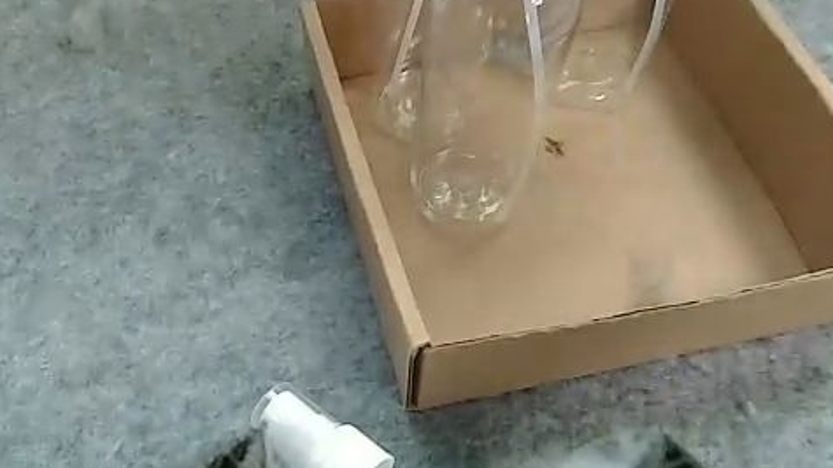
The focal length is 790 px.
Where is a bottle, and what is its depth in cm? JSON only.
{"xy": [504, 4], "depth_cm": 20.6}
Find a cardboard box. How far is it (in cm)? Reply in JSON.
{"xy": [698, 216], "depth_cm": 27.4}
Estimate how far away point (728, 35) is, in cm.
28.2
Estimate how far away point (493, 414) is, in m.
0.245
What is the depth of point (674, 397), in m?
0.245
